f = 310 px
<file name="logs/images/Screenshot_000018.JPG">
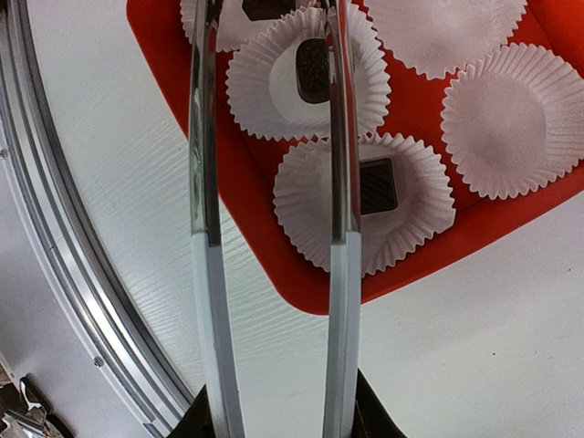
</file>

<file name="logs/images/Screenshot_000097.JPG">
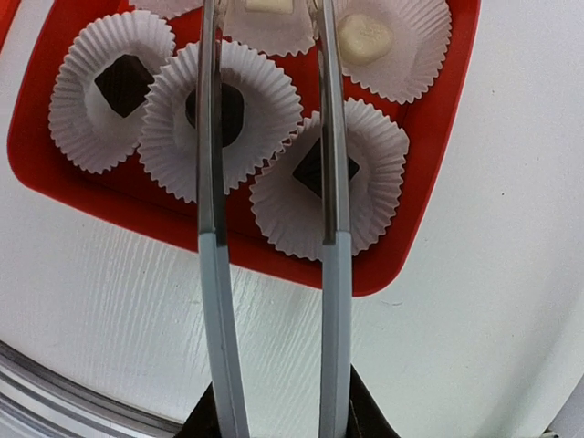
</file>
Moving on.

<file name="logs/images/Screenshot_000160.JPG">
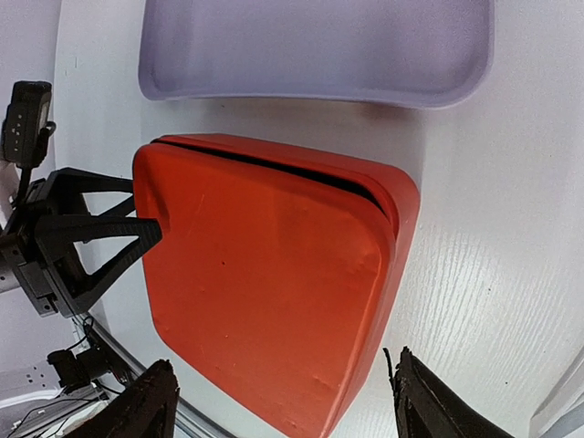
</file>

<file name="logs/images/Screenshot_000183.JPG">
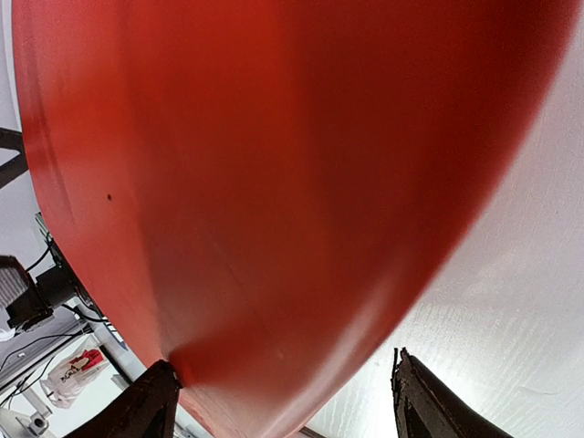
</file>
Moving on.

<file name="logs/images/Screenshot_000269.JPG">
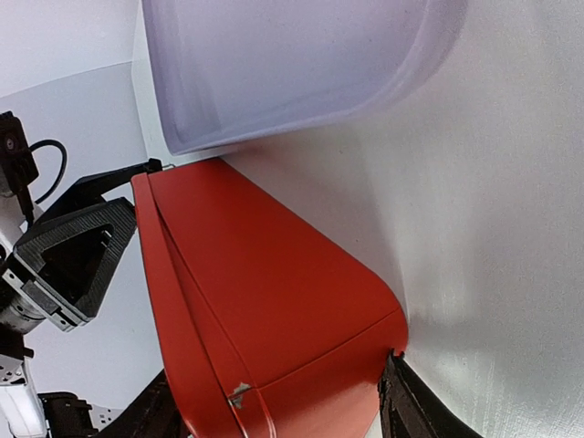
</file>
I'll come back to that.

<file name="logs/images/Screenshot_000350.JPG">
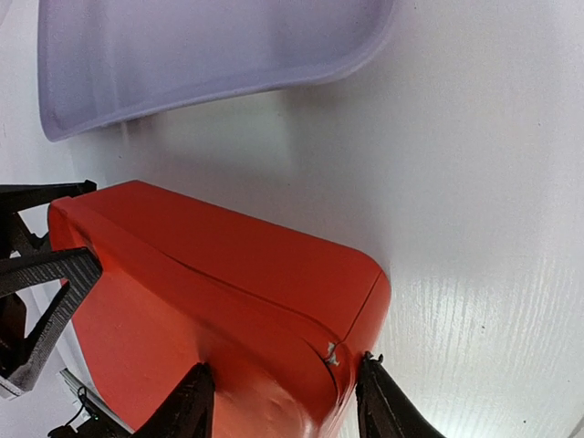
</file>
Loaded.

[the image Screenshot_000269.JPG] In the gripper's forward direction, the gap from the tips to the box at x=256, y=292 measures 0.7 inches.
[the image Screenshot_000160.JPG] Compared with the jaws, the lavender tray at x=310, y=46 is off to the right.
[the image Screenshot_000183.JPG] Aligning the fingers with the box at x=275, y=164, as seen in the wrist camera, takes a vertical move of 2.7 inches up.
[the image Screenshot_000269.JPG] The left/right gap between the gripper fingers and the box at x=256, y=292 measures 0.3 inches to the left.
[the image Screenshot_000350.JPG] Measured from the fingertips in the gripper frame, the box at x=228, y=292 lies 0.6 inches to the left, 1.1 inches up and 0.5 inches forward.
